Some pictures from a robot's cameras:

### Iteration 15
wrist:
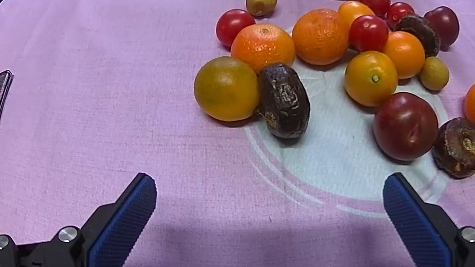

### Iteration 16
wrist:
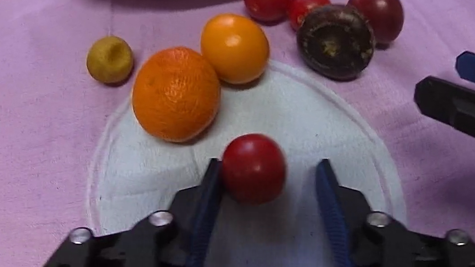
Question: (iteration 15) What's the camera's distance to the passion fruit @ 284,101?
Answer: 141 mm

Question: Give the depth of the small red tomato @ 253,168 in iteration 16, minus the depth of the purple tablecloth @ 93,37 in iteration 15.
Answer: -110 mm

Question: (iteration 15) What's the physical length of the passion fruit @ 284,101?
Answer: 41 mm

